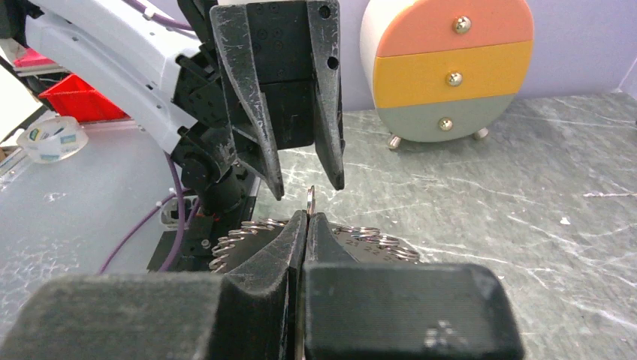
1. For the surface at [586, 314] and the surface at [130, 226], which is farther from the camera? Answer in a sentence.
That would be the surface at [130, 226].
